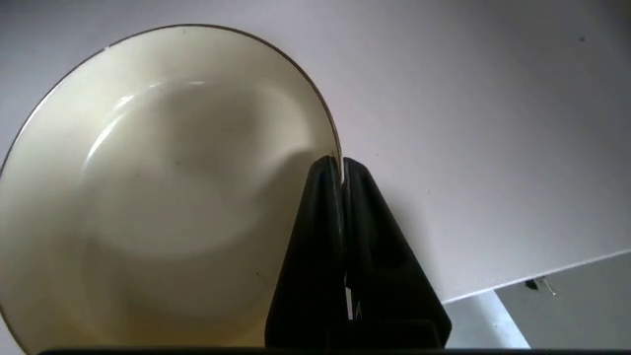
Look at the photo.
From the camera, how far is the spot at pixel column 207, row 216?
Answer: 0.165 m.
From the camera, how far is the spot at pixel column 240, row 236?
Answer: 0.158 m.
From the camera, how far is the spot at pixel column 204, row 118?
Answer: 0.176 m.
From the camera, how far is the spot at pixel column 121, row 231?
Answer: 0.164 m.
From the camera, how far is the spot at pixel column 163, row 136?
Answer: 0.177 m.
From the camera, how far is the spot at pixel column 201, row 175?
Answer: 0.171 m.
